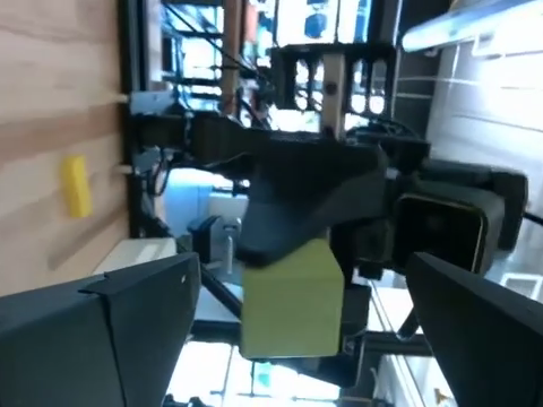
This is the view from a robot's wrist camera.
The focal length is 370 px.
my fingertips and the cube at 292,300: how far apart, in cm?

1.0 cm

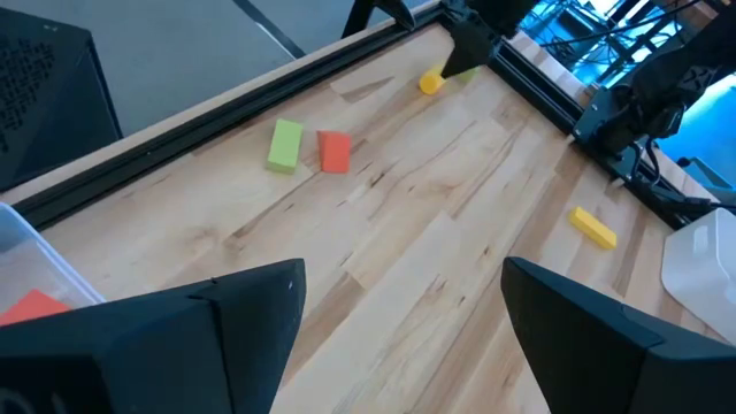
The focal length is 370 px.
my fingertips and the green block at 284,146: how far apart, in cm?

32.2 cm

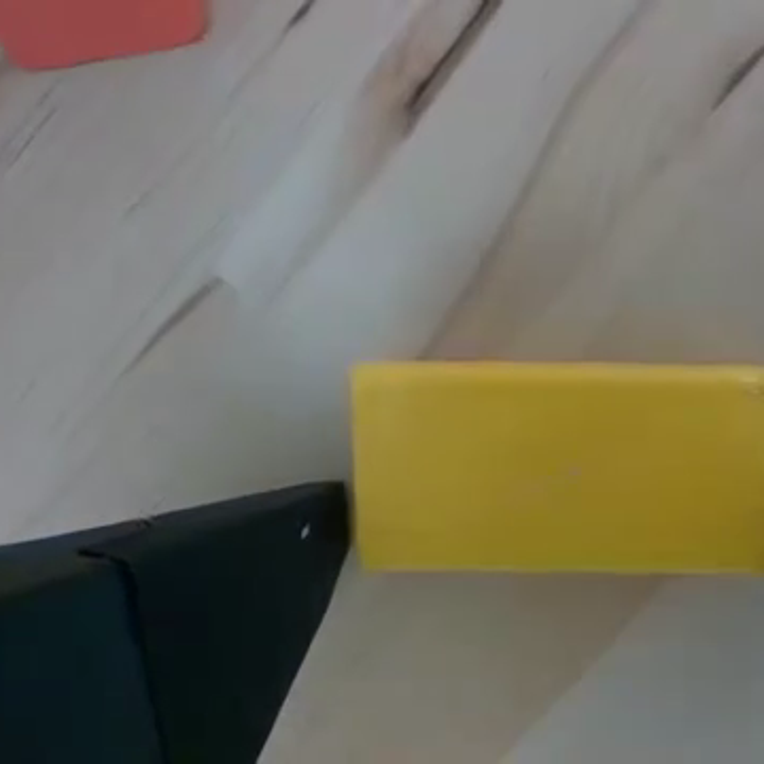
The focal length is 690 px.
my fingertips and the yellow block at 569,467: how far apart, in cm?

2.8 cm

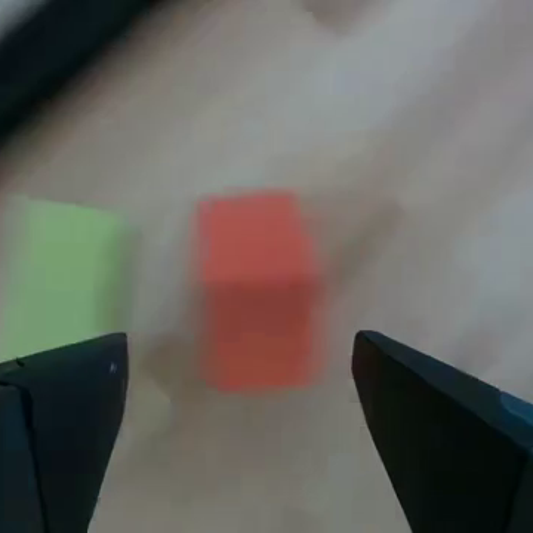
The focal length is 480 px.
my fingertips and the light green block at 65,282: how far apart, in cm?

6.2 cm

